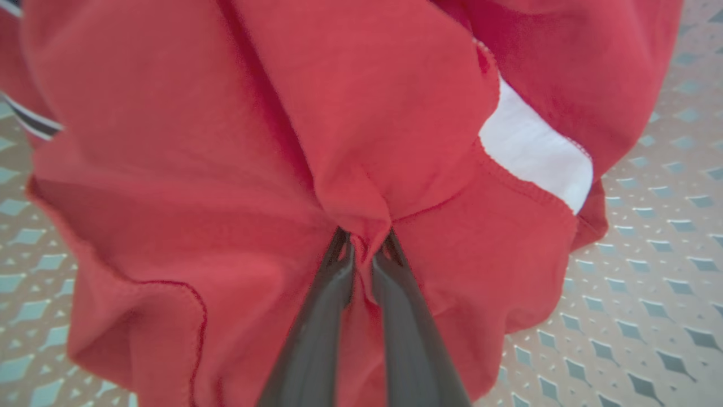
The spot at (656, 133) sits 7.1 inches from the camera.
